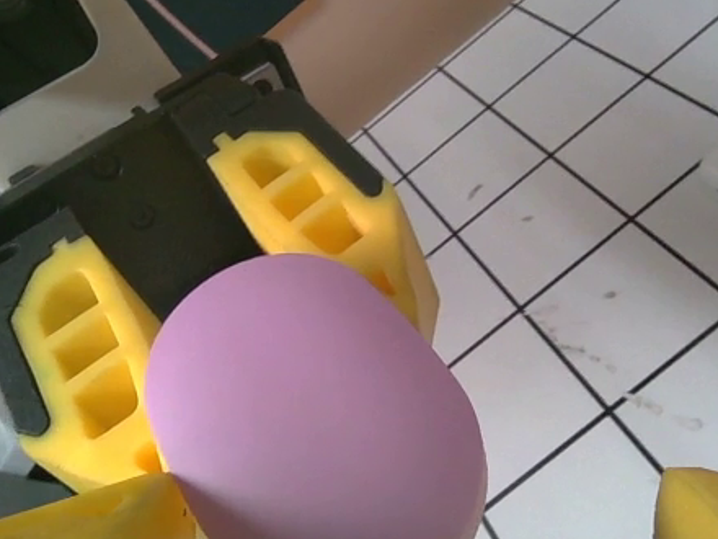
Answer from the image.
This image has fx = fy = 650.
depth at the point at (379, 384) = 9.0cm
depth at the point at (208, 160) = 13.9cm
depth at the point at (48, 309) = 12.7cm
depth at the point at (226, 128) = 14.4cm
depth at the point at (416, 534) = 8.5cm
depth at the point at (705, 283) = 38.4cm
